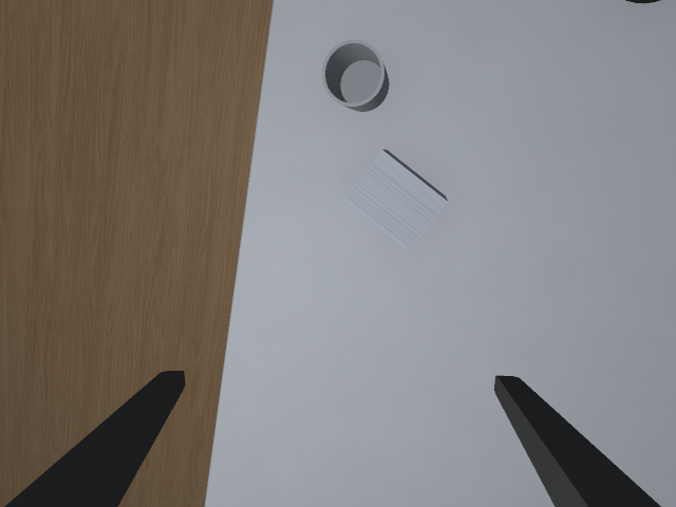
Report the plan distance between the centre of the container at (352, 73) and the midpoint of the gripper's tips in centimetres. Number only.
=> 12.6
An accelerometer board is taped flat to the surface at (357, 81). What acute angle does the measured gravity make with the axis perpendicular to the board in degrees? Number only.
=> 0
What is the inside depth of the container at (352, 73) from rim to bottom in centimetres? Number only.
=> 7.4
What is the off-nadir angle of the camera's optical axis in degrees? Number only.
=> 16
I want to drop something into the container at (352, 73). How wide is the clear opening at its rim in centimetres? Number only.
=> 4.9
